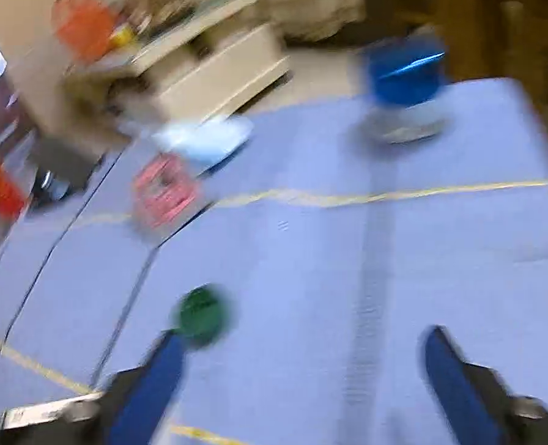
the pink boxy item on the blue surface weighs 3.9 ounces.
What's the extra depth of the point at (x=41, y=74) beyond the spot at (x=200, y=66)?

1.36 m

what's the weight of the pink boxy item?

it weighs 3.9 ounces.

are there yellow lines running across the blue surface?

yes, there are yellow lines across it.

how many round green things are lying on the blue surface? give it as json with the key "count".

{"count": 1}

I'd like the distance from the camera to the green cap at (x=203, y=314).

0.19 m

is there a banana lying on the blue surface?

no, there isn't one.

